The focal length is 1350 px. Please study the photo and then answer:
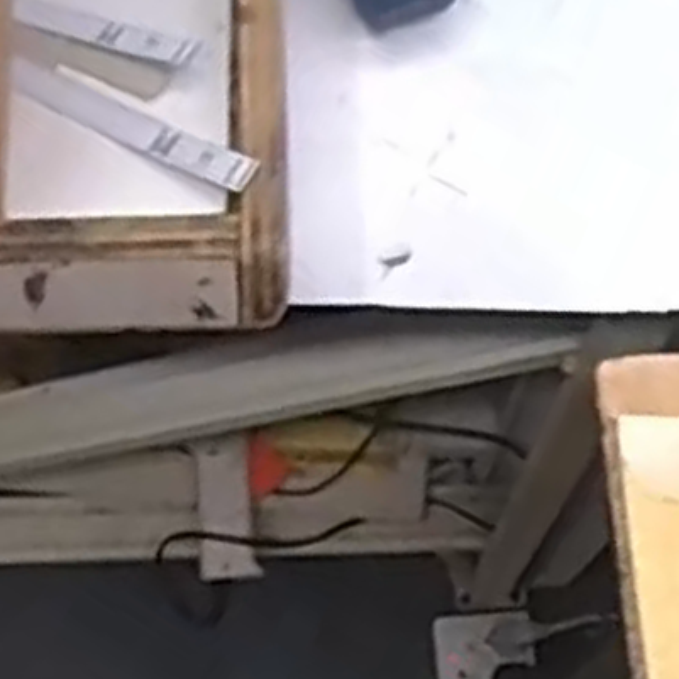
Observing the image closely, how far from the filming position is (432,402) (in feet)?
3.49

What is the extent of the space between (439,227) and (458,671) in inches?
30.23

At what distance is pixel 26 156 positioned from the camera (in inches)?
20.85

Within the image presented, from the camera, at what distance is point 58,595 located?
50.46 inches

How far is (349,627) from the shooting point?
1269 mm

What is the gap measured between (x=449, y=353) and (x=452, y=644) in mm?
598

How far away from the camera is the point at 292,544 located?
1064 millimetres

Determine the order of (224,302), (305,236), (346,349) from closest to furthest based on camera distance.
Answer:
(224,302)
(305,236)
(346,349)

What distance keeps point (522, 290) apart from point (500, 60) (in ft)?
0.38

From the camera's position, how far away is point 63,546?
107.7 centimetres

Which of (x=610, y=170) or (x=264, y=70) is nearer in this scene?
(x=264, y=70)

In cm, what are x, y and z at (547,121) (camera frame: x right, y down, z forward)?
(9.2, -9.6, 59.3)

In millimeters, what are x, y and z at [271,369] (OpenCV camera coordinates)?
(-39, 17, 773)

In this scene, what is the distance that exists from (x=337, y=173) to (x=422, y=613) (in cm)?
76.1

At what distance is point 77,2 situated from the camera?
0.56m

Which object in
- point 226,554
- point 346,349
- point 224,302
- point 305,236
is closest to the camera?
point 224,302

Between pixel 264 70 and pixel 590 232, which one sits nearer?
pixel 264 70

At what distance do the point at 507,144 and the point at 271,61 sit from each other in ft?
0.40

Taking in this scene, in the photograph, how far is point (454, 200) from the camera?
0.57 m

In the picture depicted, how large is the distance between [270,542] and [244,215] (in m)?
0.60

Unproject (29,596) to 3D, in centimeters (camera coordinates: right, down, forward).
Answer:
(-29.7, 24.6, 129.0)

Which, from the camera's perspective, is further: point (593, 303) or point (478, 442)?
point (478, 442)

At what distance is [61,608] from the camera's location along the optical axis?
1280 mm
